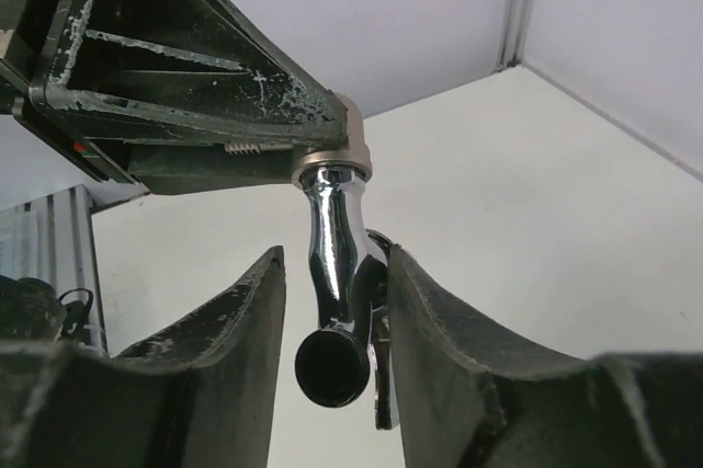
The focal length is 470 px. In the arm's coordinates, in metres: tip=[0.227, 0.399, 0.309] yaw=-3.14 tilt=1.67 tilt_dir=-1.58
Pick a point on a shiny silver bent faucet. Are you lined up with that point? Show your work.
Shiny silver bent faucet: pixel (346, 347)
Going straight down, the gripper lands at: (336, 258)
Offset right in the picture ≈ 0.003 m
Offset up in the picture ≈ -0.034 m
Picture right, in the arm's axes = (cos(yaw), sin(yaw)) = (cos(-3.14), sin(-3.14)) = (-1.000, -0.002)
Picture up, in the arm's axes = (-sin(yaw), cos(yaw)) = (0.002, -1.000)
Move = offset right * picture right + offset up * picture up = 0.003 * (-1.000, -0.002) + (-0.034) * (0.002, -1.000) = (-0.003, 0.034) m
Target = tip + move = (0.227, 0.399) + (-0.003, 0.034) = (0.224, 0.433) m
Distance to move = sqrt((-0.003)^2 + 0.034^2) = 0.034 m
Lined up (within 0.02 m)? 0.034 >= 0.02, so no
